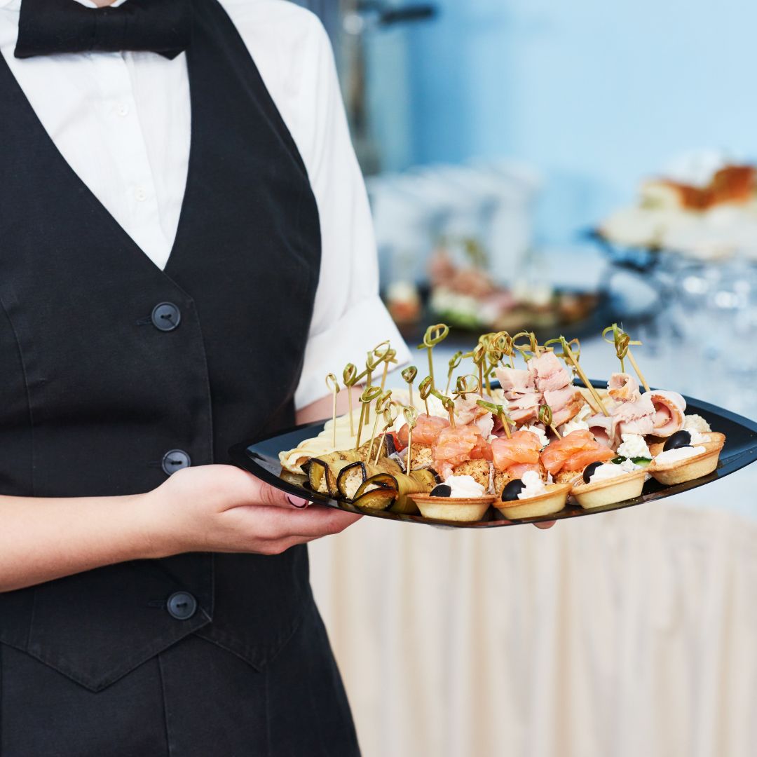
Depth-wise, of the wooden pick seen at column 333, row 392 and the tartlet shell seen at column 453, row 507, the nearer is the tartlet shell.
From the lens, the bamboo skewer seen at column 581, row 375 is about 968 millimetres away.
